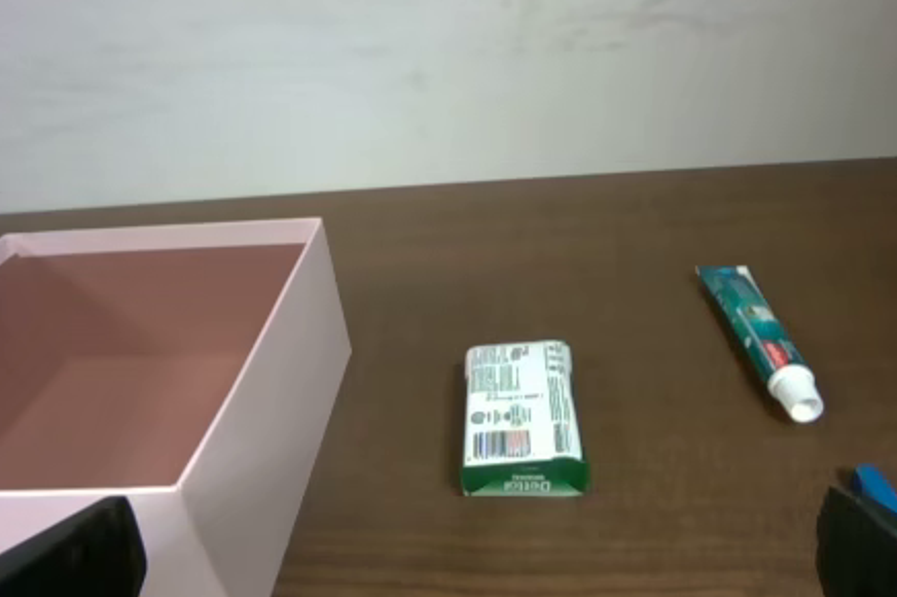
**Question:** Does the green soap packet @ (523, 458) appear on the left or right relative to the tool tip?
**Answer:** right

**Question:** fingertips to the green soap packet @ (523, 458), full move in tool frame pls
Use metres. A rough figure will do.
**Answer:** right: 0.03 meters; down: 0.12 meters; forward: 0.16 meters

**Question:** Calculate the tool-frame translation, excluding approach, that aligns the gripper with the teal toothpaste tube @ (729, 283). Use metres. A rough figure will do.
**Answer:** right: 0.16 meters; down: 0.10 meters

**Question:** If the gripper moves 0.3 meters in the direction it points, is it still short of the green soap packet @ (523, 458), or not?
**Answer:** no

